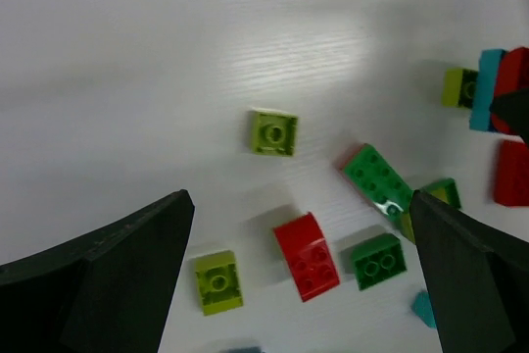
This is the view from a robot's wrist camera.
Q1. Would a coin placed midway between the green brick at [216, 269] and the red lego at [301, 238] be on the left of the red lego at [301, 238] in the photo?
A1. yes

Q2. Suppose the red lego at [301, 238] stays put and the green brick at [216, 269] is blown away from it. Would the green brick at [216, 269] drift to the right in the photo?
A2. no

